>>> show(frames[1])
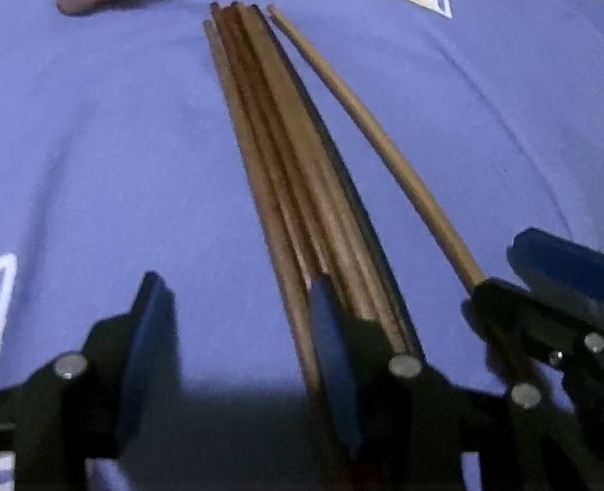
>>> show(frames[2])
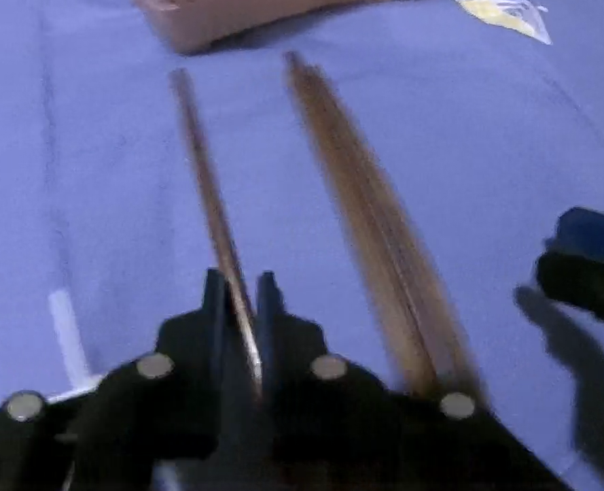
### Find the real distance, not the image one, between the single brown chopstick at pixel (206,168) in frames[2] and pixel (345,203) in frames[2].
5.2 centimetres

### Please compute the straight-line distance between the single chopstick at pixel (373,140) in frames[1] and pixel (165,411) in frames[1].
12.9 centimetres

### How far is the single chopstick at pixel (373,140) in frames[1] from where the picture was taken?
16.9 centimetres

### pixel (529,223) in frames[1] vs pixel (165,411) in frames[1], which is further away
pixel (529,223) in frames[1]

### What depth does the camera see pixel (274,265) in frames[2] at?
13.6 centimetres

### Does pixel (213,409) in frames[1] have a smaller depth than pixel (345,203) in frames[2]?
yes

